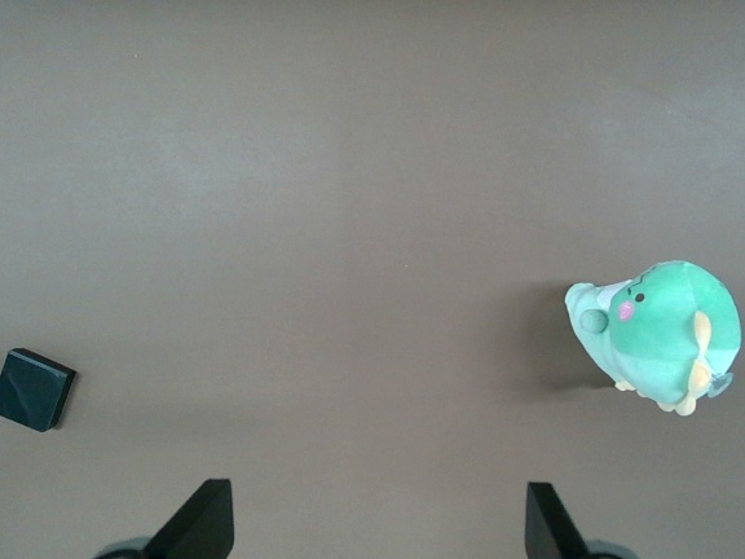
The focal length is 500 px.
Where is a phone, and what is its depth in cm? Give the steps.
Position in the image: (38, 387)
Opposite edges: (20, 423), (44, 358)
Span in pixels = √((44 - 20)² + (423 - 358)²) = 69 px
Physical span ≈ 8.6 cm
Depth = focal length · physical span / span in pixels = 500 · 8.6 / 69 = 62.3 cm
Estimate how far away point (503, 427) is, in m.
0.610
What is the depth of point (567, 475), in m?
0.620
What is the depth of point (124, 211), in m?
0.569
